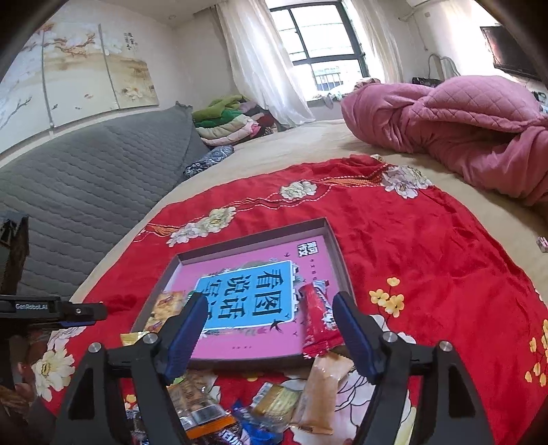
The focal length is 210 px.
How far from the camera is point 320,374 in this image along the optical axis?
0.454 feet

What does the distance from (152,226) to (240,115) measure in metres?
1.550

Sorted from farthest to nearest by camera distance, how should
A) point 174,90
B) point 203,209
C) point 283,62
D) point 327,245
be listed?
point 283,62, point 174,90, point 203,209, point 327,245

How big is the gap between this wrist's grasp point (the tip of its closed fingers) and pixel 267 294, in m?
0.155

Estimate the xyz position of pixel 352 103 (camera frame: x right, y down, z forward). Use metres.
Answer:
(0.310, -0.518, 0.638)

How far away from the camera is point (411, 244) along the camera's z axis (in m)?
0.254

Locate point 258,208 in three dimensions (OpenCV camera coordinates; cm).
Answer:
(-3.1, -7.1, 49.0)

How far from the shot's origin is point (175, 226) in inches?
23.55

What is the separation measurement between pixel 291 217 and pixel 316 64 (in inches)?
140.15

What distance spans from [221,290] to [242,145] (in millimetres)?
1542

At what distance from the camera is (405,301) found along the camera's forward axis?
0.196 meters

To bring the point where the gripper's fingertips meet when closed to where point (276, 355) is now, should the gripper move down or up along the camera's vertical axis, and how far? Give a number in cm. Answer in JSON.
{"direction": "down", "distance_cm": 8.6}

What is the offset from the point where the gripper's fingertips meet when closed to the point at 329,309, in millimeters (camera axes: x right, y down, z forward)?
(52, 27, 51)

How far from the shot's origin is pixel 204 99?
6.570 feet

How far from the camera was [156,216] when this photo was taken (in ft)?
2.311

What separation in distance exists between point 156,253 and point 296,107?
2501mm

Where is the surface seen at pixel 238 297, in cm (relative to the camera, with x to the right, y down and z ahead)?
(-4.7, 8.2, 28.8)

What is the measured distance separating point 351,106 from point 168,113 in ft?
4.673

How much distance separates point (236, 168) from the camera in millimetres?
960

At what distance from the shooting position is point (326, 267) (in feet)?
0.936

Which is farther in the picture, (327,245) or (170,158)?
(170,158)

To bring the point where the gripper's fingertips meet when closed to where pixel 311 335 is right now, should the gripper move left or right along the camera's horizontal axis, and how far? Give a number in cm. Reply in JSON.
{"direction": "right", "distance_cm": 3.3}

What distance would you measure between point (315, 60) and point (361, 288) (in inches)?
147.63

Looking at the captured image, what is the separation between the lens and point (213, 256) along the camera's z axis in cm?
39.2

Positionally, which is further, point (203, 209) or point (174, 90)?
point (174, 90)

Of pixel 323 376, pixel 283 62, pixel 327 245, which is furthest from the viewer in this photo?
pixel 283 62

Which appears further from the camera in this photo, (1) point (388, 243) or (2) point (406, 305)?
(1) point (388, 243)
